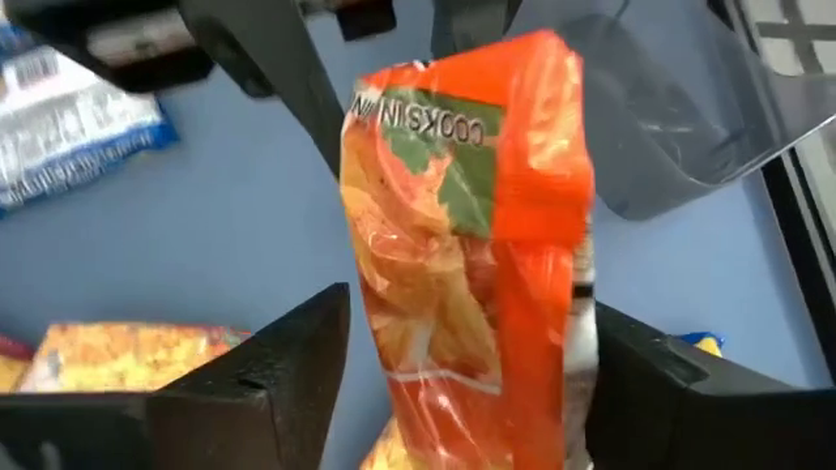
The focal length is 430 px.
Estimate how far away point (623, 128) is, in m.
0.265
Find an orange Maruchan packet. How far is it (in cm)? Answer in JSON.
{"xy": [465, 174], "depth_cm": 7.0}
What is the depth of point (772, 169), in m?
0.325
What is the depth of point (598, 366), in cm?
7.7
